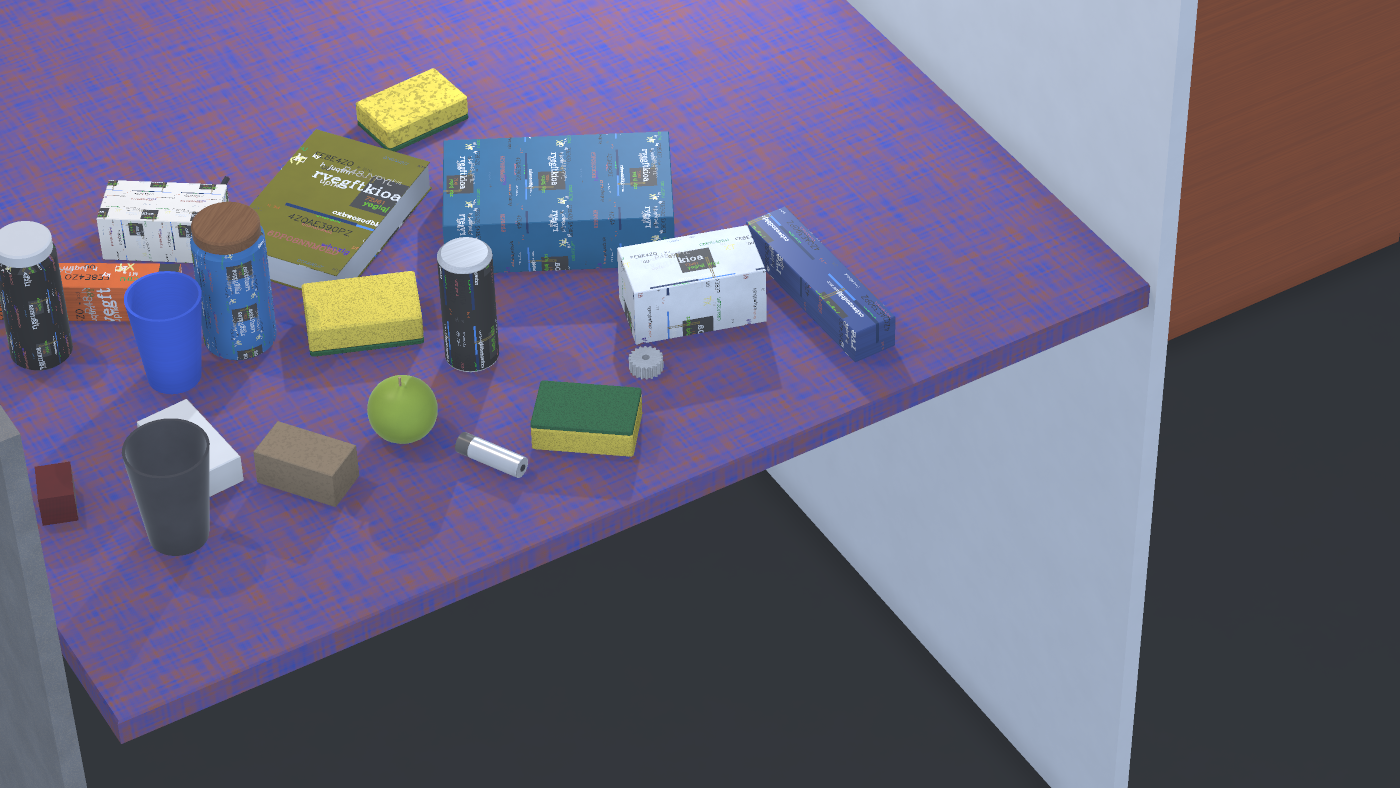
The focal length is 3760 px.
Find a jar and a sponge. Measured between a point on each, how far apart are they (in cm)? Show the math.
Jar: pixel (33, 297), depth ≈ 360.5 cm
Sponge: pixel (362, 313), depth ≈ 367.6 cm
Gap across the image ≈ 31.0 cm
Depth gap = 367.6 - 360.5 = 7.1 cm
Distance = √(gap across the image² + depth gap²) = √(31.0² + 7.1²) = 31.8 cm
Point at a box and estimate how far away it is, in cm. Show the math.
Pixel: (152, 219)
Opposite edges: (160, 261), (164, 182)
Size in pixels = √((164 - 160)² + (261 - 182)²) = 79 px
Real size ≈ 8.0 cm
Depth = focal length · real size / size in pixels = 3760 · 8.0 / 79 = 380.8 cm
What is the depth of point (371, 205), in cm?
380.0
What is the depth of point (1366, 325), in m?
4.97
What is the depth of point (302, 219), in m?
3.79
